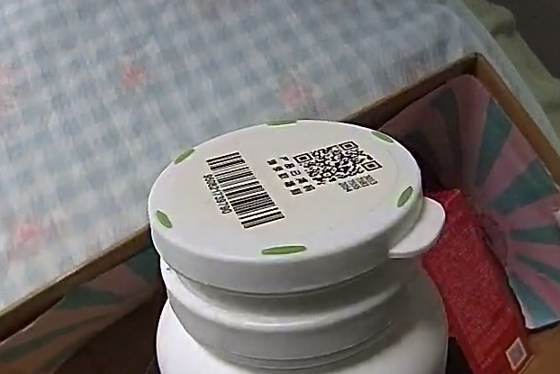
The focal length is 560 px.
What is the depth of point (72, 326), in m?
0.222
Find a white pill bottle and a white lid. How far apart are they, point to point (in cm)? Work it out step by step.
White pill bottle: pixel (301, 329), depth ≈ 7.0 cm
White lid: pixel (280, 206), depth ≈ 7.4 cm
Gap across the image ≈ 1.6 cm
Depth gap = 7.4 - 7.0 = 0.4 cm
Straight-line distance = √(gap across the image² + depth gap²) = √(1.6² + 0.4²) = 1.6 cm
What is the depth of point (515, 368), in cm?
26.9
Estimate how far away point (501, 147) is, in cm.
26.5
